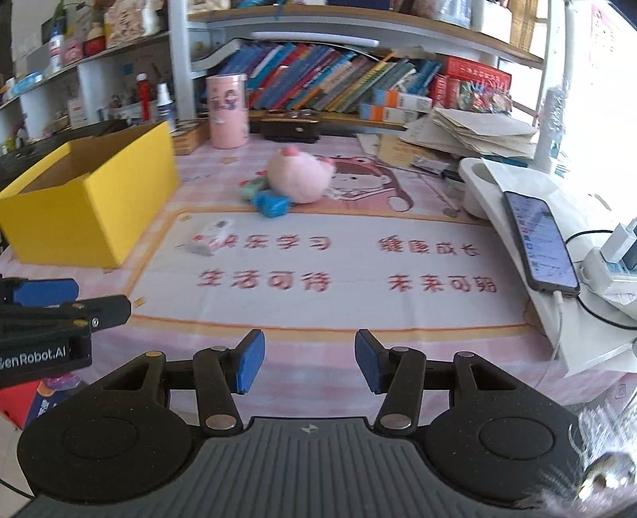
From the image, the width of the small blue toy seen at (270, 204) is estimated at 3.3 centimeters.
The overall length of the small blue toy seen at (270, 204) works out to 4.8 centimeters.
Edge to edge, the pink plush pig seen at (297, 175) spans 8.8 centimeters.
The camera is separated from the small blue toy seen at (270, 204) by 36.9 centimeters.
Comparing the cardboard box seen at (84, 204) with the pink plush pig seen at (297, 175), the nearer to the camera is the cardboard box.
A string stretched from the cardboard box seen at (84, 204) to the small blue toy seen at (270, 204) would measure 22.5 centimeters.
